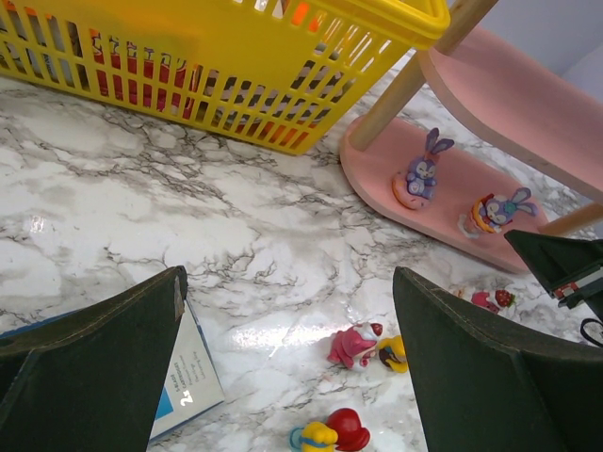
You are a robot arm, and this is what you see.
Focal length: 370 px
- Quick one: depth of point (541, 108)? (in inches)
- Roughly 15.9 in
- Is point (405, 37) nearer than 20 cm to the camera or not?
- No
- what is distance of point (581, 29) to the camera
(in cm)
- Roughly 76.8 cm
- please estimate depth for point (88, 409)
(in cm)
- Roughly 8.3 cm
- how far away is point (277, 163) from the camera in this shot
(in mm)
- Roughly 478 mm
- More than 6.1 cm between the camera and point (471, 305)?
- Yes
